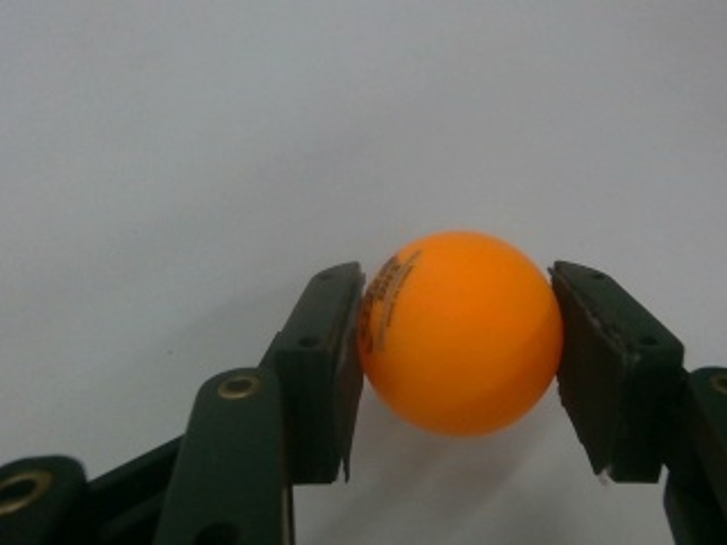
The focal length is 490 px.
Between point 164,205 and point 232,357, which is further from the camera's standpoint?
point 164,205

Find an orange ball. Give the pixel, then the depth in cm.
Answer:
(462, 334), 7.0 cm

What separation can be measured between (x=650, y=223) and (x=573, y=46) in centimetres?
9.7

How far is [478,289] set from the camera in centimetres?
7.2

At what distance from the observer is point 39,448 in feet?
0.41

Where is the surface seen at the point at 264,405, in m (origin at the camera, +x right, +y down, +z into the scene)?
(-0.013, 0.017, 0.065)

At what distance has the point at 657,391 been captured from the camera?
6.2 cm

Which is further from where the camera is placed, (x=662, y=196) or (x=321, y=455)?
(x=662, y=196)

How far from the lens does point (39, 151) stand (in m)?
0.17

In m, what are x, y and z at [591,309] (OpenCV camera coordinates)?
(0.036, 0.006, 0.074)

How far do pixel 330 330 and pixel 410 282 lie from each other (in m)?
0.01

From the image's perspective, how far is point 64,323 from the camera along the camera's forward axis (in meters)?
0.14

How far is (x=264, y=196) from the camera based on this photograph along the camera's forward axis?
0.16 meters

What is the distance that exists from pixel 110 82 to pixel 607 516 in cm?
21.3

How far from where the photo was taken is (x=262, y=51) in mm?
201

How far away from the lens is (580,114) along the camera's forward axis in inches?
7.48

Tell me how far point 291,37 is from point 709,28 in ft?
0.66

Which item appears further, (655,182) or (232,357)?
(655,182)
